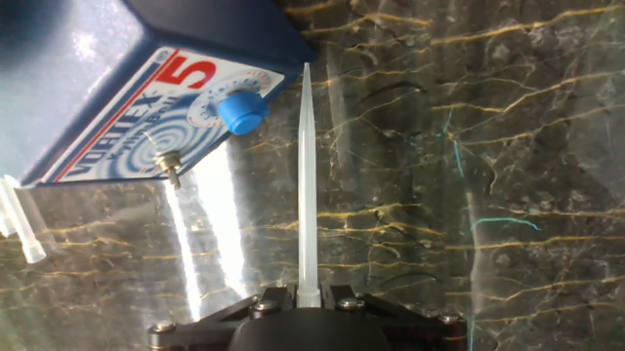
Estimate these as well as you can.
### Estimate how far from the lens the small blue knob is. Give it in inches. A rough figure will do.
9 in.

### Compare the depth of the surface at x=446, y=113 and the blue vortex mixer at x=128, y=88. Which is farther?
The surface at x=446, y=113.

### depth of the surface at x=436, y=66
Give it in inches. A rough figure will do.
11 in.

